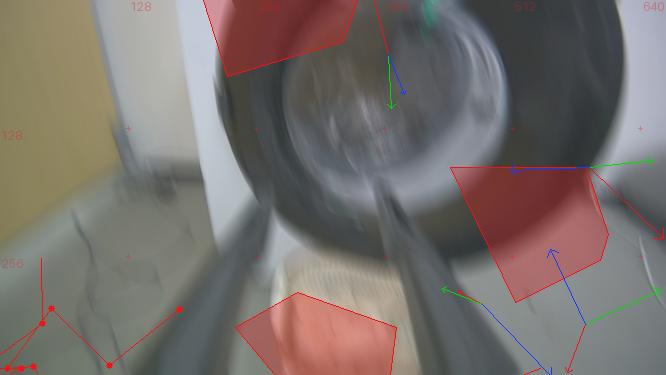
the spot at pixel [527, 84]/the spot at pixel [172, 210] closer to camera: The spot at pixel [527, 84].
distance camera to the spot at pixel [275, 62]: 38.2 cm.
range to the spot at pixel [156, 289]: 63.3 cm.
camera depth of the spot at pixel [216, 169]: 47.6 cm.
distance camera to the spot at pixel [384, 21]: 38.1 cm.
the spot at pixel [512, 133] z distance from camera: 41.2 cm.
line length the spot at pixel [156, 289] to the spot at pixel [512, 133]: 85.1 cm.
